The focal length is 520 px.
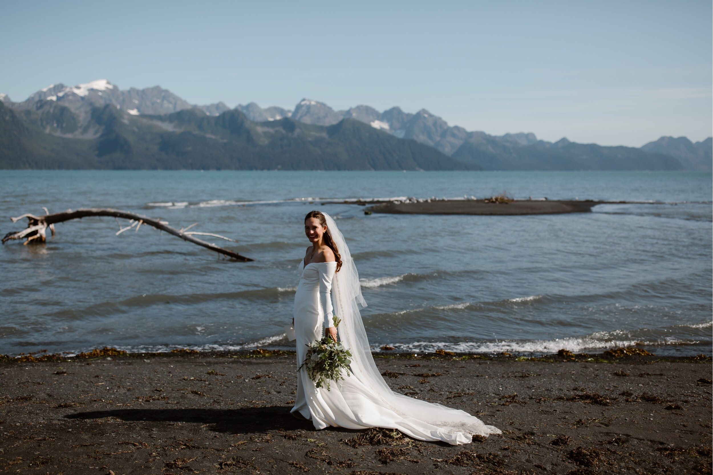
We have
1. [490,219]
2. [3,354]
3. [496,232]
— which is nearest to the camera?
[3,354]

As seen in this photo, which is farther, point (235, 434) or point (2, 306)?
point (2, 306)

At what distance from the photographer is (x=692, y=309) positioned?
47.5 ft

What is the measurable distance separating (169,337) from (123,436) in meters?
6.15

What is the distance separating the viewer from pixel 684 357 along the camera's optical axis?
34.9ft

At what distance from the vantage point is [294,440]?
5.82m

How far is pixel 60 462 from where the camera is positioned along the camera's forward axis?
5.17 m

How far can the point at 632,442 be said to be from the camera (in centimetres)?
610

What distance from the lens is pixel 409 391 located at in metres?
8.03

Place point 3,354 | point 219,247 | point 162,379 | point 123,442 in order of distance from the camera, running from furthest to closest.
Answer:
point 219,247 > point 3,354 > point 162,379 > point 123,442

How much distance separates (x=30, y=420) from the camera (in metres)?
6.40

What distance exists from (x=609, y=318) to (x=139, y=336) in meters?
11.7

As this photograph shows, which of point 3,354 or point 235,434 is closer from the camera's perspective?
point 235,434

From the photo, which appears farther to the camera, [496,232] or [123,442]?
[496,232]

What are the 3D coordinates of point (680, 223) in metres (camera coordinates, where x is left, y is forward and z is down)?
(-24.28, 38.81, -1.04)

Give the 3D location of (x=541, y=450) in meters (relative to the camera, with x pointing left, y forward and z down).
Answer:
(-2.07, 5.80, 2.38)

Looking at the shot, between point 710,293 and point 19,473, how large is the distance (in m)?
18.5

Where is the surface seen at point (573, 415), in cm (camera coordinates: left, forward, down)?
(-295, 704, 242)

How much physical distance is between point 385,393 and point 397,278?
39.0ft

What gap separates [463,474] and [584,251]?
2261 cm

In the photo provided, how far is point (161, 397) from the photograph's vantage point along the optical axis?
7.48 metres

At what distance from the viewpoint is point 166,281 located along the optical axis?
17922mm

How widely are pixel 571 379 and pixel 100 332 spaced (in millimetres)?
10261
